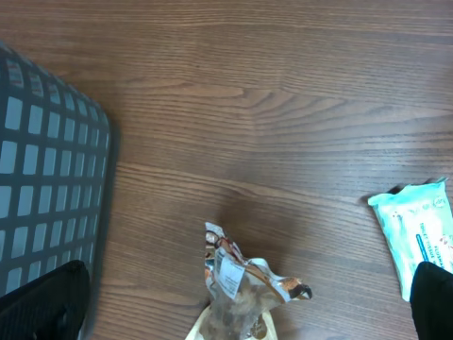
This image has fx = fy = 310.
In the plane perpendicular to the gripper's axis, the tool must move to align with the brown packet located at x=249, y=291 by 0 centimetres right and 17 centimetres down.
Lining my fingers up with the teal packet located at x=412, y=212 takes a sideways move of 18 centimetres right.
The forward offset of the brown packet located at x=249, y=291 from the gripper's fingertips along the gripper's axis is 15 centimetres.
Seen from the camera, the teal packet located at x=412, y=212 lies at a depth of 33 centimetres.
